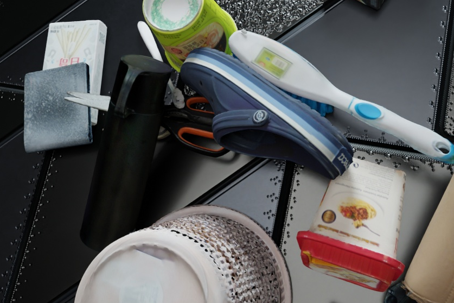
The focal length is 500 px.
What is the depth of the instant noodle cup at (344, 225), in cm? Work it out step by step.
Opposite edges: (354, 158), (354, 284)
True size across the view ≈ 14.5 cm
Size in the image = 284 - 158 = 126 px
Distance = focal length · true size / size in the image = 500 · 14.5 / 126 = 57.5 cm
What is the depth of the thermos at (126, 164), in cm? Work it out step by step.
Opposite edges: (146, 56), (102, 249)
True size across the view ≈ 23.8 cm
Size in the image = √((146 - 102)² + (249 - 56)²) = 198 px
Distance = focal length · true size / size in the image = 500 · 23.8 / 198 = 60.1 cm
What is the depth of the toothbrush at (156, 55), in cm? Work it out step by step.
Opposite edges: (141, 21), (181, 108)
True size across the view ≈ 13.5 cm
Size in the image = √((181 - 141)² + (108 - 21)²) = 96 px
Distance = focal length · true size / size in the image = 500 · 13.5 / 96 = 70.3 cm
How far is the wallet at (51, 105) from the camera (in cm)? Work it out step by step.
Opposite edges: (57, 67), (56, 149)
True size across the view ≈ 11.5 cm
Size in the image = √((57 - 56)² + (149 - 67)²) = 82 px
Distance = focal length · true size / size in the image = 500 · 11.5 / 82 = 70.1 cm
